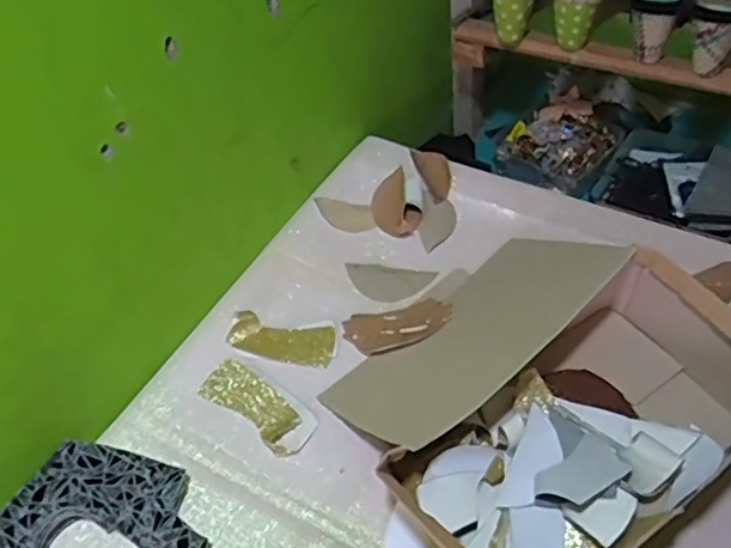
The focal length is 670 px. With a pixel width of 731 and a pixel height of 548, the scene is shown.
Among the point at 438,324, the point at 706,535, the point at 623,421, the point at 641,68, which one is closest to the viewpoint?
the point at 706,535

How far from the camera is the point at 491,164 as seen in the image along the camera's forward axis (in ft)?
3.752

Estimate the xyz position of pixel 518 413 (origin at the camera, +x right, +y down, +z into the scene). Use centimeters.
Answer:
(15.0, 13.6, 65.3)

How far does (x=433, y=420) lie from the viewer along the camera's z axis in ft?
2.226

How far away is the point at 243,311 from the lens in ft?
2.551

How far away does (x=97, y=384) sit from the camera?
0.727 m

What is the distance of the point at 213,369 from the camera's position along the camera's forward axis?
758 millimetres

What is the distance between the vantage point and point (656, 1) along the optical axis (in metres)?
0.802

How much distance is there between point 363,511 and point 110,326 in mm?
326

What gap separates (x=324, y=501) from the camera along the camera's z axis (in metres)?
0.652

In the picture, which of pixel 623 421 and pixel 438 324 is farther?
pixel 438 324

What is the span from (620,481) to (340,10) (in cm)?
67.1

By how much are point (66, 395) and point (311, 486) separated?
0.873ft

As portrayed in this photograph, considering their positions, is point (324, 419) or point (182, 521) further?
point (324, 419)

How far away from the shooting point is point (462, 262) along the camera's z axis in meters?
0.822

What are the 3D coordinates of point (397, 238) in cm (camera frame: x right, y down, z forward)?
(4.2, -4.5, 85.5)

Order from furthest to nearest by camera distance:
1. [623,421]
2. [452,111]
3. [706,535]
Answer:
1. [452,111]
2. [623,421]
3. [706,535]

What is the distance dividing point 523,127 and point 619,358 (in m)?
0.492

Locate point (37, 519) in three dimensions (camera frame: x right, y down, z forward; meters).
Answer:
(-0.305, 0.229, 0.637)

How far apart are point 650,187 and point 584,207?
0.199 meters

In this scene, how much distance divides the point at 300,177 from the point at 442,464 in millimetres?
437

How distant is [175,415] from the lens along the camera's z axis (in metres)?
0.733

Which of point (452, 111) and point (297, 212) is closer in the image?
point (297, 212)
